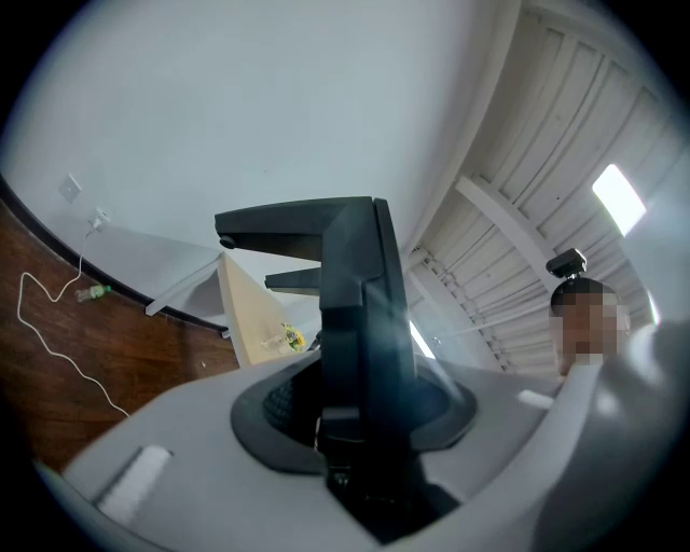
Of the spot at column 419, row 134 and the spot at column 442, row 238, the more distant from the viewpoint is the spot at column 442, row 238.
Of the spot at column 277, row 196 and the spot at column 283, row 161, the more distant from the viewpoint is the spot at column 277, row 196.
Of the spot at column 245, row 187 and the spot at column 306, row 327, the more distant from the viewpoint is the spot at column 306, row 327.
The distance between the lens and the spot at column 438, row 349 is 2649 mm.
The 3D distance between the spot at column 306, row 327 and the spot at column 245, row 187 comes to 1657 mm.
